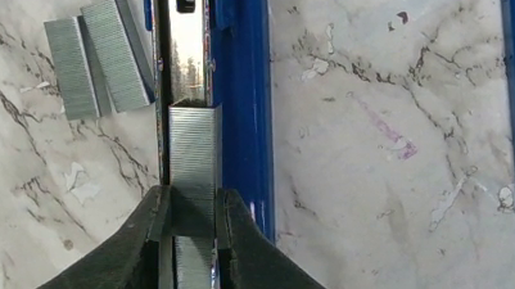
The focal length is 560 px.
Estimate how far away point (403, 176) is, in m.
0.167
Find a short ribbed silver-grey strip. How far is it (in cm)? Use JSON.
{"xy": [108, 16], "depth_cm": 17.0}
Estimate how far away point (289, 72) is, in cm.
16.8
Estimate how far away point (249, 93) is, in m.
0.162
